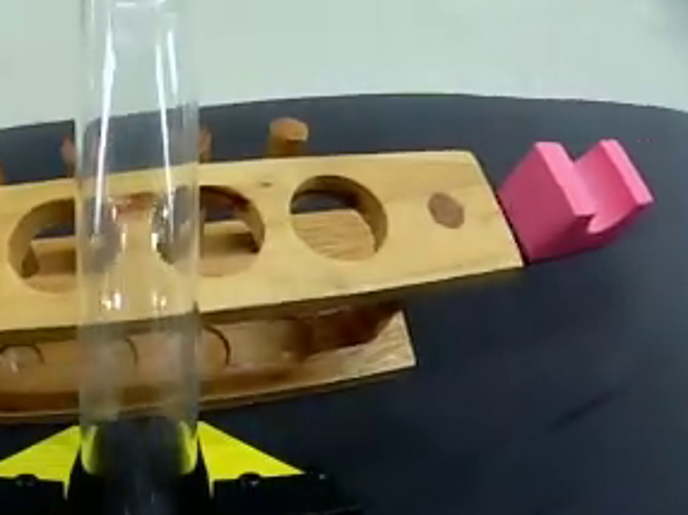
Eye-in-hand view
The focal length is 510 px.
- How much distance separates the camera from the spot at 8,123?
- From the viewpoint of this photo, the spot at 8,123 is 111.1 cm away.
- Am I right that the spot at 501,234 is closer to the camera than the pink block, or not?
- Yes
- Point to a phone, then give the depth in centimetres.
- This image doesn't seem to have a phone in it.
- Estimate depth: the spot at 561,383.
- The depth at the spot at 561,383 is 21.1 cm.
